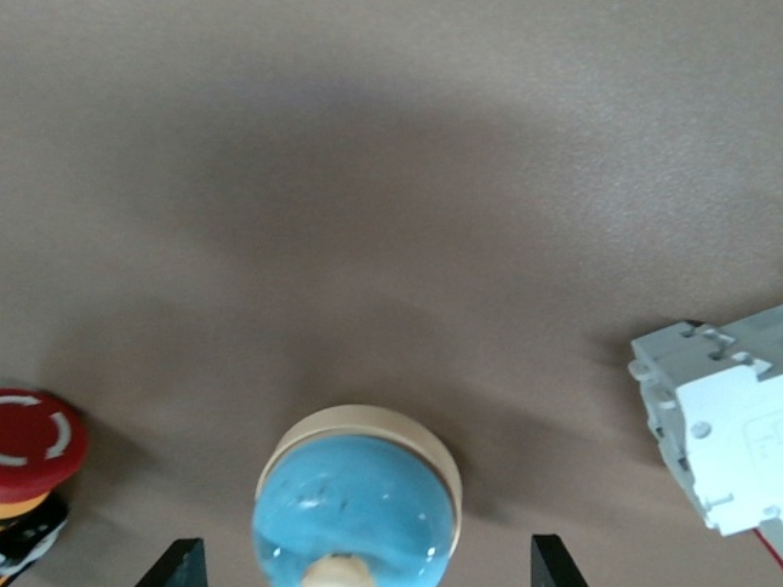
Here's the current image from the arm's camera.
Shifting the white moulded plastic breaker block @ column 752, row 399 which way, right or left in the camera view, would widen the horizontal gap between it and the red emergency button @ column 16, row 443?
right
If a caption for this image read 'the white moulded plastic breaker block @ column 752, row 399 is on the right, the red emergency button @ column 16, row 443 is on the left', would the caption contain an error?
no
